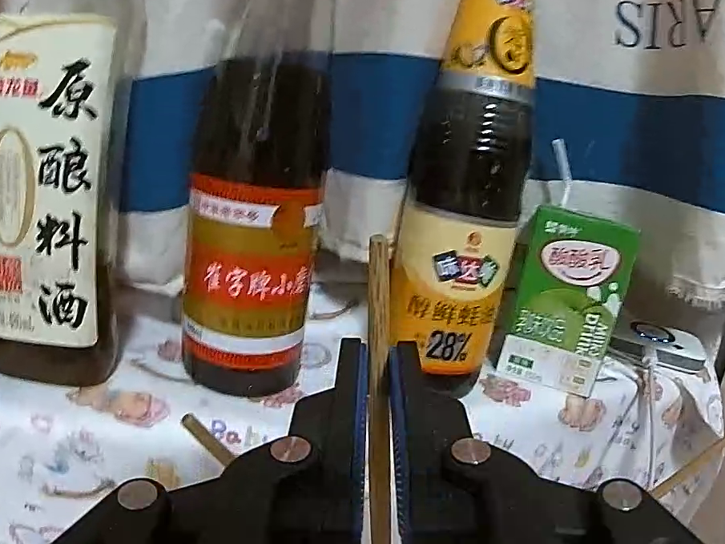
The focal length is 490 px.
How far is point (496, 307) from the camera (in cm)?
24.8
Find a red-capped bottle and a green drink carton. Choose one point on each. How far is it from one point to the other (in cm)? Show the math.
Red-capped bottle: pixel (260, 156), depth: about 20.2 cm
Green drink carton: pixel (576, 272), depth: about 27.0 cm
Difference across the image: about 17.6 cm
Depth difference = 27.0 - 20.2 = 6.8 cm
Straight-line distance = sqrt(difference across the image^2 + depth difference^2) = sqrt(17.6^2 + 6.8^2) = 18.9 cm
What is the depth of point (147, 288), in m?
0.236
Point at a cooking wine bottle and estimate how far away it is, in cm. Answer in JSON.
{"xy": [64, 37], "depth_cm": 15.4}
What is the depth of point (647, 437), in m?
0.295
